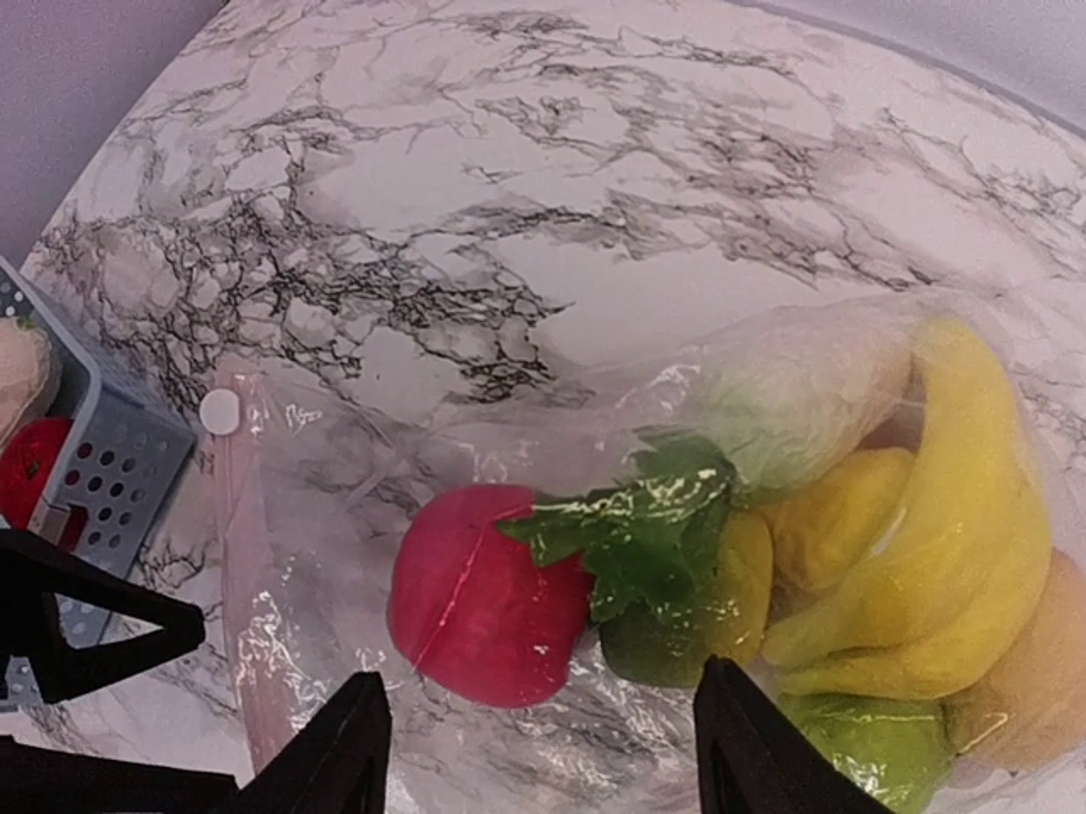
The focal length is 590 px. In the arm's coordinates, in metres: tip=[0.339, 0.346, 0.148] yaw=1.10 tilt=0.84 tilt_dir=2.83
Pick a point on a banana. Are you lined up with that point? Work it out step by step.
Banana: pixel (947, 526)
Spot straight below the gripper: (594, 651)
Error right in the image ≈ 0.099 m
Error up in the image ≈ 0.028 m
Image right, in the arm's axes = (cos(yaw), sin(yaw)) = (cos(1.10), sin(1.10)) = (0.454, 0.891)
Image up, in the arm's axes = (-sin(yaw), cos(yaw)) = (-0.891, 0.454)
Move = error right × image right + error up × image up = 0.099 × (0.454, 0.891) + 0.028 × (-0.891, 0.454) = (0.020, 0.101) m
New position = tip + move = (0.339, 0.346) + (0.020, 0.101) = (0.359, 0.447) m
Length of the move = √(0.020² + 0.101²) = 0.103 m
Lined up (within 0.02 m)? 0.103 ≥ 0.02, so no
